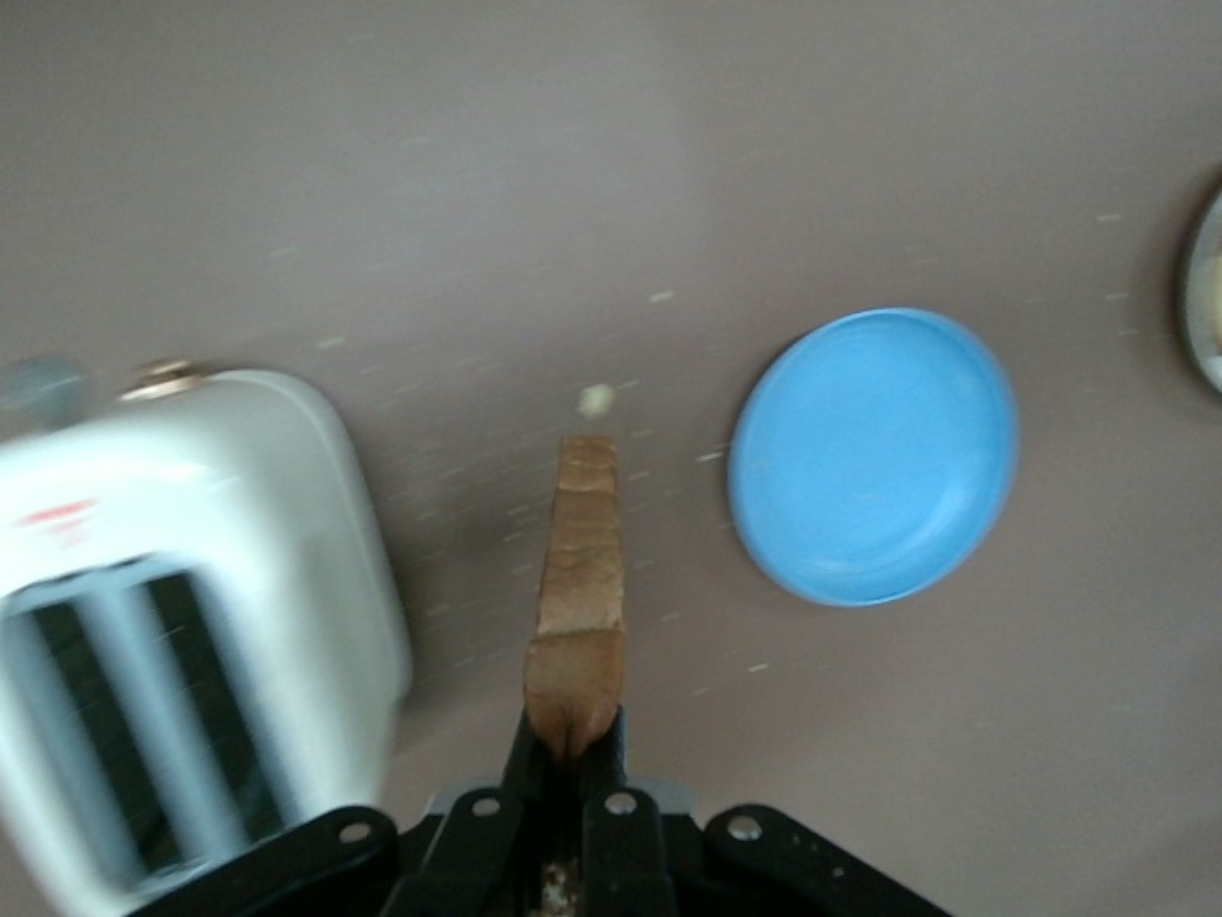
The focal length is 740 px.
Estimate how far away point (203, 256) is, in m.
0.400
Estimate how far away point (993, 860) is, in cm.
61.3
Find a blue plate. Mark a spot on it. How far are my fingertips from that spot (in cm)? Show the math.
Where the fingertips would meet: at (571, 746), depth: about 16.4 cm
Blue plate: at (875, 438), depth: about 49.8 cm
Forward = object depth - fingertip depth = 49.8 - 16.4 = 33.4 cm
Right of the fingertips: about 18.4 cm
Down from the fingertips: about -8.1 cm
Total distance = sqrt(forward^2 + right^2 + down^2) = sqrt(33.4^2 + 18.4^2 + (-8.1)^2) = 39.0 cm
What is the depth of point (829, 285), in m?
0.474
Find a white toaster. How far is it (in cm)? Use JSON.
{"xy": [205, 660], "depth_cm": 30.7}
